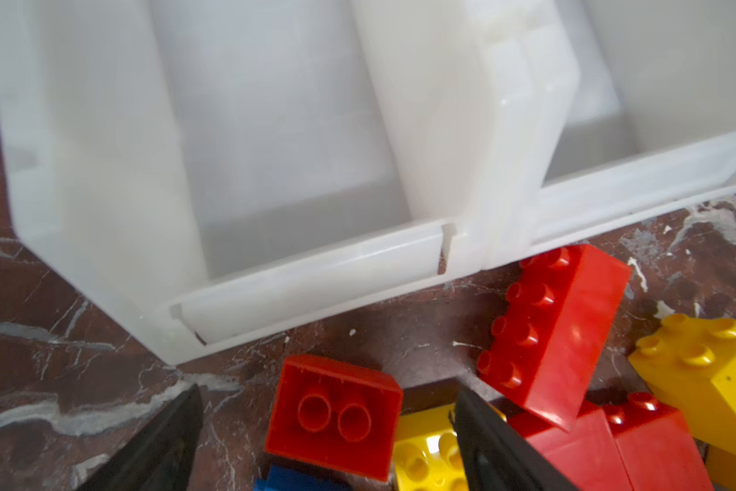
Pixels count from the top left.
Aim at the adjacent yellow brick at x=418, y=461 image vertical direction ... Down
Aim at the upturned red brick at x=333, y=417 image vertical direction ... Down
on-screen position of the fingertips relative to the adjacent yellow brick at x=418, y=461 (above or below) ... Above
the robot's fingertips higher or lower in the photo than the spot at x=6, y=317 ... Lower
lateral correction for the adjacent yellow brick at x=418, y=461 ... Right
